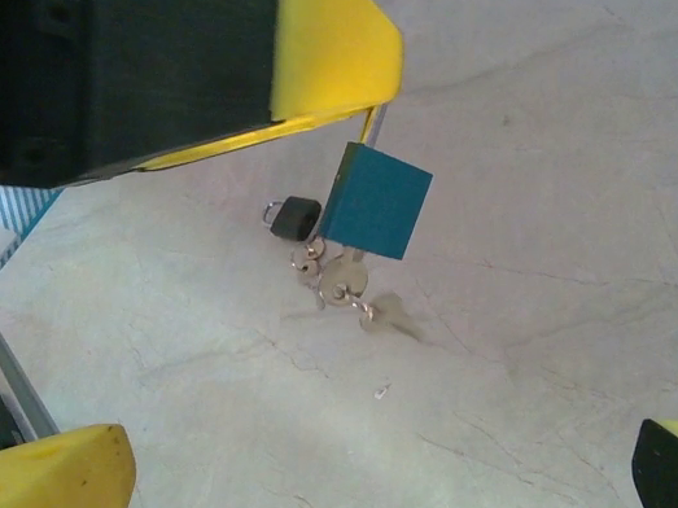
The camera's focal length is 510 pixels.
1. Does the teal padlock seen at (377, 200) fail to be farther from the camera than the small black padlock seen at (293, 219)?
Yes.
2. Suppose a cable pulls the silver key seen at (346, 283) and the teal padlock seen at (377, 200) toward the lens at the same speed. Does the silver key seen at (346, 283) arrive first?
No.
